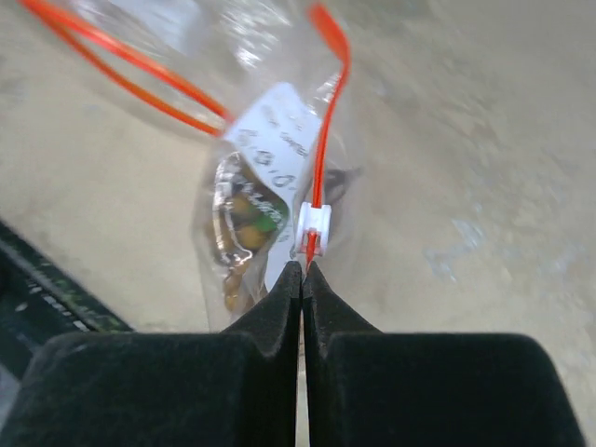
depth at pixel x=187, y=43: 12.5 inches
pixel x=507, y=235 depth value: 12.7 inches
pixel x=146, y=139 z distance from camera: 15.9 inches
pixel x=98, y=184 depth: 16.5 inches
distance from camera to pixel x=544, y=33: 12.3 inches
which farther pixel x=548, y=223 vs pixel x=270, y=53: pixel x=270, y=53
